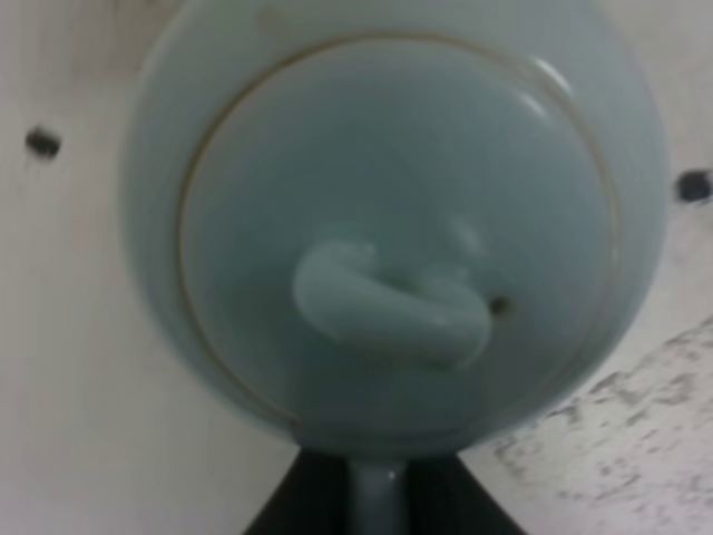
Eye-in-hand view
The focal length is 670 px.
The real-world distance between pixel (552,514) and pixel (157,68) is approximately 187 millimetres.
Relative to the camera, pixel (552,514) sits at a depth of 224 millimetres.
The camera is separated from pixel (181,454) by 237 millimetres.
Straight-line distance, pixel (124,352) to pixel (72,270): 32 millimetres.
